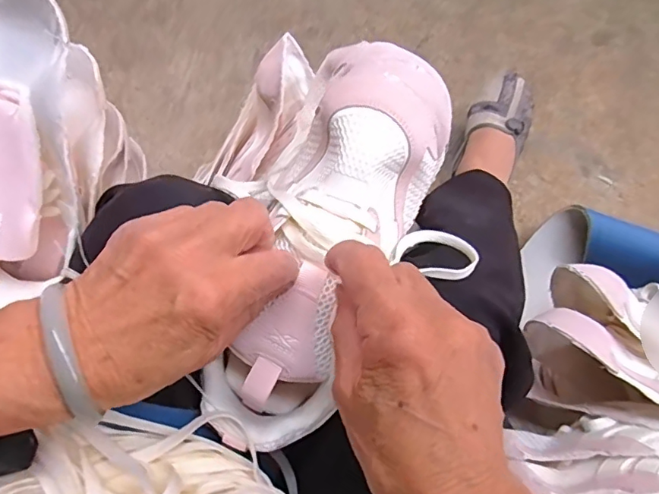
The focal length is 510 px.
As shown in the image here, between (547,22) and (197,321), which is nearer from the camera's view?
(197,321)

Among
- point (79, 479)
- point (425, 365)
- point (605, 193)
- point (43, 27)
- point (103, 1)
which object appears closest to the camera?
point (425, 365)

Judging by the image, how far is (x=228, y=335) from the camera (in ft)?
0.820

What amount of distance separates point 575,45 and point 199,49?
0.594 metres

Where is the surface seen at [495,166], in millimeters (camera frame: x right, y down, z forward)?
(217, -105, 664)

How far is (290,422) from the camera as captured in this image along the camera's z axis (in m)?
0.308

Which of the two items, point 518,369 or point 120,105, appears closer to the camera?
point 518,369

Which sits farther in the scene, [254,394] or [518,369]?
[518,369]

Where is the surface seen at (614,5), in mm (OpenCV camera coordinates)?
(457, -387, 817)

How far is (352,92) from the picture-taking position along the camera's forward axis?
0.301m

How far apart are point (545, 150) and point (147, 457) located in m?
0.701

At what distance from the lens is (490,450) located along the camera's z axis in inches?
8.04

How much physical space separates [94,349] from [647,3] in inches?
37.60

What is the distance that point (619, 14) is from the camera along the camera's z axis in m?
0.813

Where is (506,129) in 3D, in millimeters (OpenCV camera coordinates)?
(233, -155, 667)

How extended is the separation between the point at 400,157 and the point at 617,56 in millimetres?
684

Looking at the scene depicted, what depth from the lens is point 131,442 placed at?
0.945ft

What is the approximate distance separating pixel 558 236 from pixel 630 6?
42.7cm

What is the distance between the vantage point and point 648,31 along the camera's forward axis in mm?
801

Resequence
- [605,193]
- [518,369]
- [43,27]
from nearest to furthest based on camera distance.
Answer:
1. [43,27]
2. [518,369]
3. [605,193]

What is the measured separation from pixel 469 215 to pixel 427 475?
0.990 ft

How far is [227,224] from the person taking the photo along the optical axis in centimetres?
23.2

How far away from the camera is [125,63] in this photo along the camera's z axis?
0.819 meters
